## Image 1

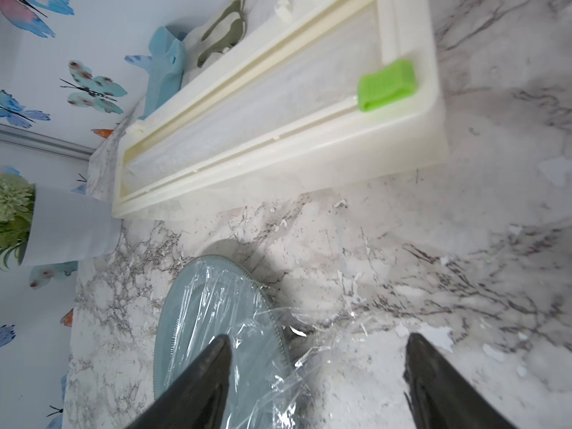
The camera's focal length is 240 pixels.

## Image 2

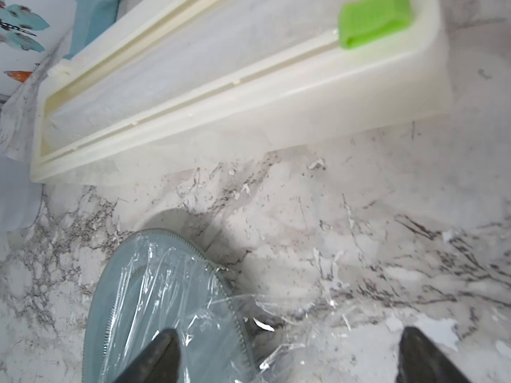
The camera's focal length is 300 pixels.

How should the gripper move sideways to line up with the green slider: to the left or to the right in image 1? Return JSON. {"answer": "right"}
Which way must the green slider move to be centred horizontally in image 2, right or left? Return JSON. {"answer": "left"}
